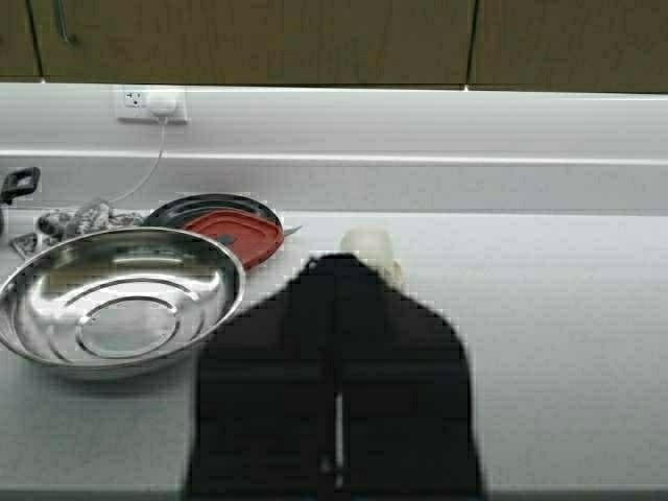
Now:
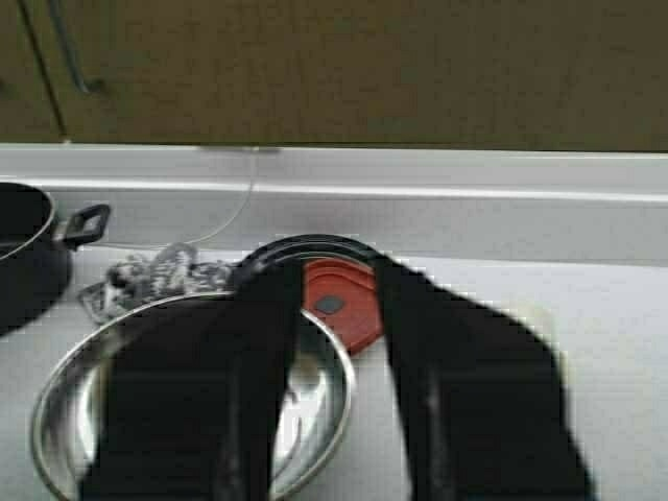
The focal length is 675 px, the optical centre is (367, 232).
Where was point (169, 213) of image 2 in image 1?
[90, 178]
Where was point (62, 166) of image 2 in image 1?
out of view
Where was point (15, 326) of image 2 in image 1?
out of view
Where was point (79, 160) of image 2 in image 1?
[10, 132]
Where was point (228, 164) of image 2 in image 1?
[142, 135]
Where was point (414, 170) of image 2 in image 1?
[293, 140]
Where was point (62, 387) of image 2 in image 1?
[15, 292]
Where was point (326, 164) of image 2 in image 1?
[223, 135]
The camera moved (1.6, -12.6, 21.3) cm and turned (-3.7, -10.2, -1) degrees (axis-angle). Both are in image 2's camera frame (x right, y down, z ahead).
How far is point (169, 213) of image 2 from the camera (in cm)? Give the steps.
Match in image 1: (90, 178)
Lens distortion: small
Corrected for the turn = (90, 178) rotated by (3.7, 10.2, 1) degrees = (222, 134)
Shift in y = 134 - 213 = -79 px
Pixels from centre = 134 - 232 = -98 px
Depth = (focal length * move down - pixels from centre * move ahead) / shift = (675 * (-12.6) - (-98) * 21.3) / (-79) = (-8505 - (-2087.4)) / (-79) = -6417.6 / (-79) = 81.2 cm
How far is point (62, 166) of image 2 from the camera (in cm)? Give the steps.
Match in image 1: out of view, so can't triangulate
Estimated depth ≈ 81.6 cm
